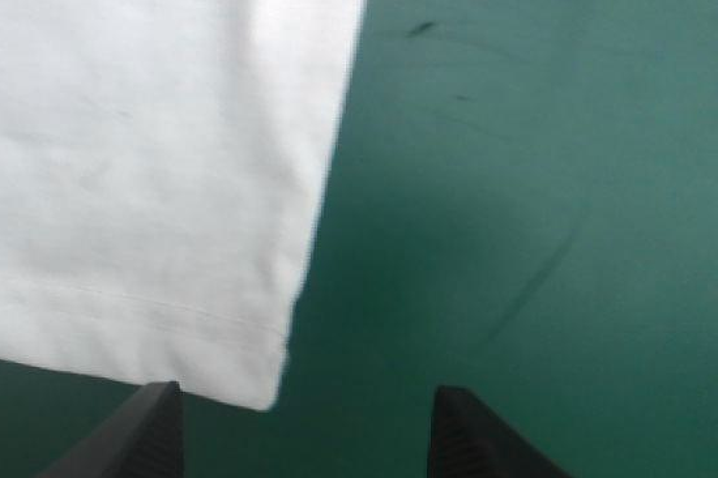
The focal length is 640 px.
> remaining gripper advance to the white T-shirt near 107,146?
4.6 centimetres from the fingertips.
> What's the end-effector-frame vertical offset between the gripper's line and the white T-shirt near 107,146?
Offset is 4.5 centimetres up.
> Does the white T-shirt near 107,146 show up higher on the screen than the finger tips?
Yes.
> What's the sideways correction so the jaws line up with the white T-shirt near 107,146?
Something like 4.6 centimetres to the left.
